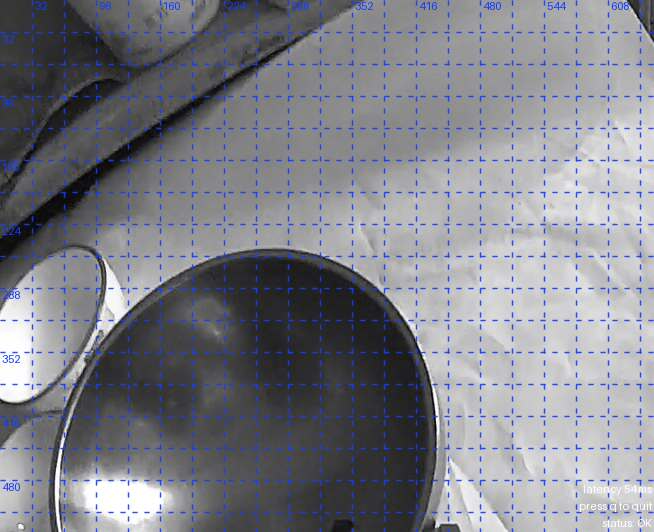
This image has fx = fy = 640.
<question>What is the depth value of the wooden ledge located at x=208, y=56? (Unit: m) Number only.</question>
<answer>0.305</answer>
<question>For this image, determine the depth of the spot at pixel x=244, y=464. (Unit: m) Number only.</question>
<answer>0.175</answer>
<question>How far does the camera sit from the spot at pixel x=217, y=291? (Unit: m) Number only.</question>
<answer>0.186</answer>
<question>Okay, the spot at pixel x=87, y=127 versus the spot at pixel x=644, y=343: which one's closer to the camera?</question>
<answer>spot at pixel x=644, y=343</answer>
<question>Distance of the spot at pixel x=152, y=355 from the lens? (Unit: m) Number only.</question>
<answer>0.195</answer>
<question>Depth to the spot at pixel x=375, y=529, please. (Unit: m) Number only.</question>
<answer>0.141</answer>
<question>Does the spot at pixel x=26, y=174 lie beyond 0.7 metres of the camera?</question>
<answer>No</answer>
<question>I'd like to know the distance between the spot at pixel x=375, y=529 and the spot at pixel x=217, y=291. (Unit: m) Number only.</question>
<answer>0.082</answer>
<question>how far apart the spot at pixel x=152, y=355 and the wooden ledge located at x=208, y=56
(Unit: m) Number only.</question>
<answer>0.171</answer>
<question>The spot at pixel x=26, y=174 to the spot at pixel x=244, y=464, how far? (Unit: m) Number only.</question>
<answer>0.233</answer>
